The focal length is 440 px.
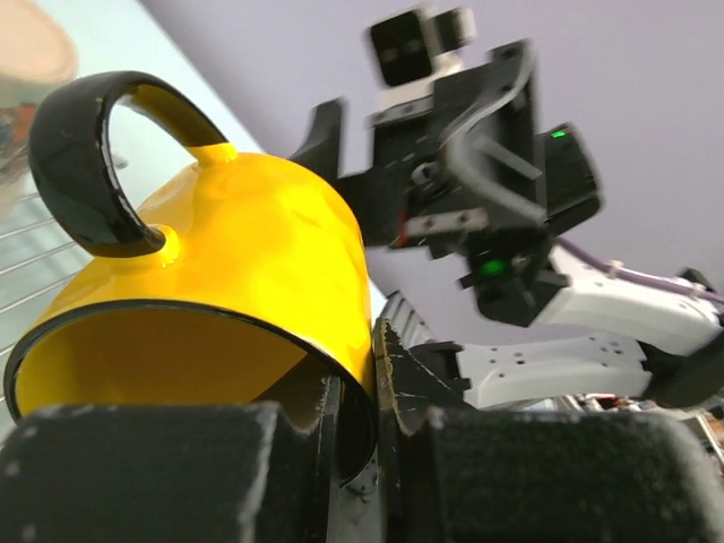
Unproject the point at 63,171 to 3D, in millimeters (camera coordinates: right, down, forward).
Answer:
(-53, -18, 77)

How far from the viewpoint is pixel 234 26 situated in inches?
28.00

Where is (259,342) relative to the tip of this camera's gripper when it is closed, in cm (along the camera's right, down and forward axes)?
(-3.4, 0.5, 0.1)

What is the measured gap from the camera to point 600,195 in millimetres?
307

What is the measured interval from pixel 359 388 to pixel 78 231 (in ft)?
0.21

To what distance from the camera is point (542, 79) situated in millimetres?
641

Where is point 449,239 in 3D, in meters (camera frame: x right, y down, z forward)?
(0.048, -0.021, 0.255)

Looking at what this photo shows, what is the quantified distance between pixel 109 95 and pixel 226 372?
3.60 inches

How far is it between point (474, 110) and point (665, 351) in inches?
14.68

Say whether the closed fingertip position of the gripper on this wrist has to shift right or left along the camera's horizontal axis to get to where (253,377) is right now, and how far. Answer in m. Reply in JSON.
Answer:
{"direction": "left", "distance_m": 0.036}

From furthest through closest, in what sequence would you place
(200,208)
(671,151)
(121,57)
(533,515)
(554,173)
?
(671,151) → (121,57) → (554,173) → (200,208) → (533,515)

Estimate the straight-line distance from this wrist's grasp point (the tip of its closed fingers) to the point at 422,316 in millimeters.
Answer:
701

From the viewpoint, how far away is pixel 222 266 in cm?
9.6

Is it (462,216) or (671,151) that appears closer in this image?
(462,216)

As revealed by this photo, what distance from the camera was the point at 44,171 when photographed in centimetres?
7.7

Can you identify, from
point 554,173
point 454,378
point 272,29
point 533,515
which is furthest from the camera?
point 272,29

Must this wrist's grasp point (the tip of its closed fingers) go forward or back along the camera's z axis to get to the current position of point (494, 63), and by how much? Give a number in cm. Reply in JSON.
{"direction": "forward", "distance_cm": 8.2}

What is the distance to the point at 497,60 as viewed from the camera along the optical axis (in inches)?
9.13

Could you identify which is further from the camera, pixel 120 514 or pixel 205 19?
pixel 205 19

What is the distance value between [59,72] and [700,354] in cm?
54.8

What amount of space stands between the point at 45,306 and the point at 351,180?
0.27m

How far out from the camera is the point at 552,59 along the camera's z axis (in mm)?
627

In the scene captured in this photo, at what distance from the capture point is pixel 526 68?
223 mm

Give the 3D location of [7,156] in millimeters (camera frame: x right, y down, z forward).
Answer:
(-208, -69, 254)

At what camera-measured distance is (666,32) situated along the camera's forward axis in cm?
58.2

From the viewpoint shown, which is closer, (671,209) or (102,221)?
(102,221)

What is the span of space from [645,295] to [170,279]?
0.41 m
